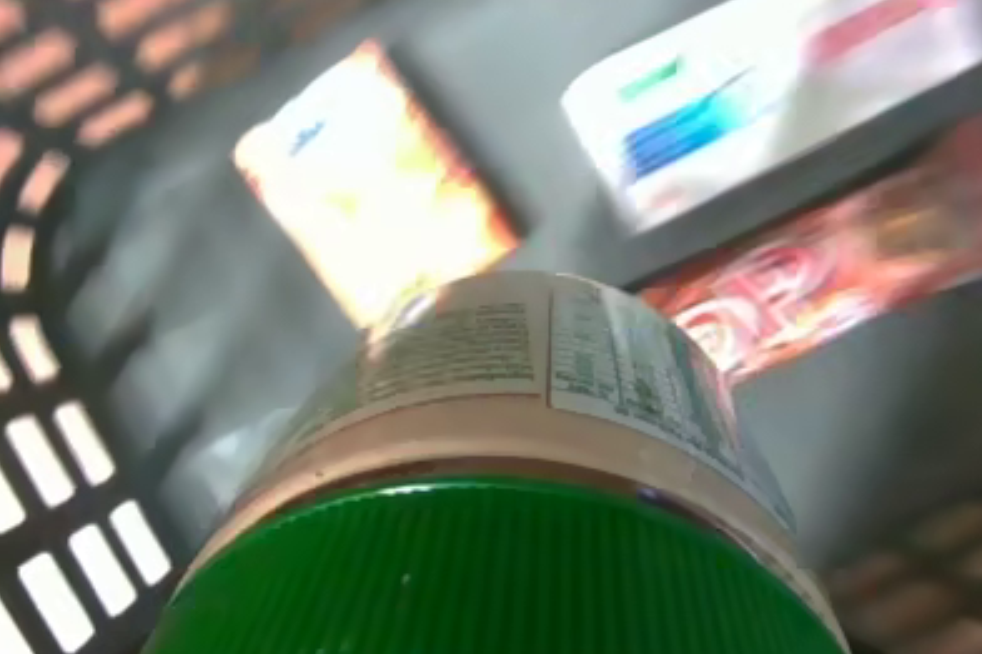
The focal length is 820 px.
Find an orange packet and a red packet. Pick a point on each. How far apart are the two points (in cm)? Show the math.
Orange packet: at (377, 179), depth ≈ 24.1 cm
Red packet: at (852, 254), depth ≈ 26.1 cm
Difference in the image plane ≈ 15.2 cm
Depth difference = 26.1 - 24.1 = 2.0 cm
Straight-line distance = √(difference in the image plane² + depth difference²) = √(15.2² + 2.0²) = 15.3 cm
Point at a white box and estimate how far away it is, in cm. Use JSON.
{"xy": [792, 66], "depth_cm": 25.7}
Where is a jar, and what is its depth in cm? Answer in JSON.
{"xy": [549, 379], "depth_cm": 8.5}
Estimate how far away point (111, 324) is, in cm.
26.9
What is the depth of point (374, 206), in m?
0.242
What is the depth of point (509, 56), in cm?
26.6
